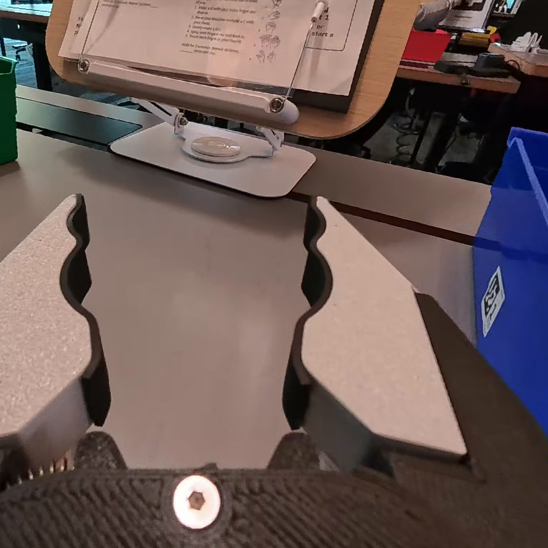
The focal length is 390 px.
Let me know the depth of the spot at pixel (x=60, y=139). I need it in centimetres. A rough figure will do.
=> 44
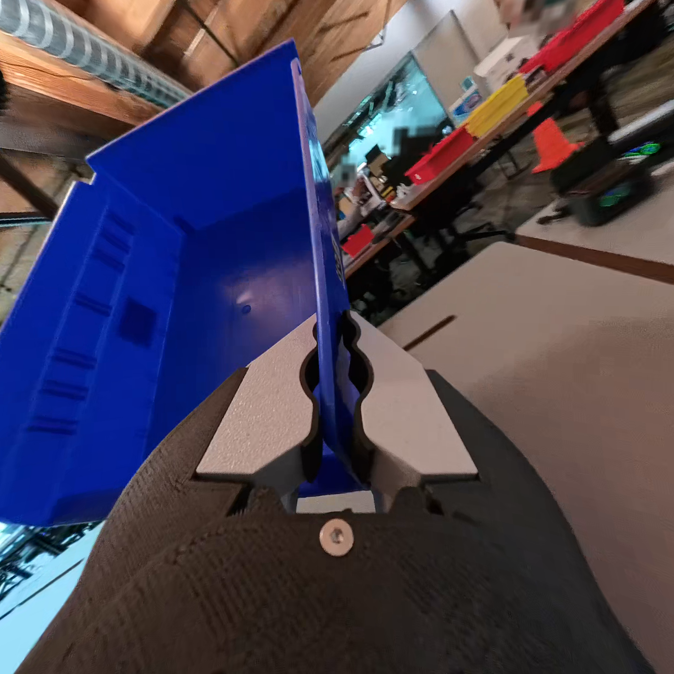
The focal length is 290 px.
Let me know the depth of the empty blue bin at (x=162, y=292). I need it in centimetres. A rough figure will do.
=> 28
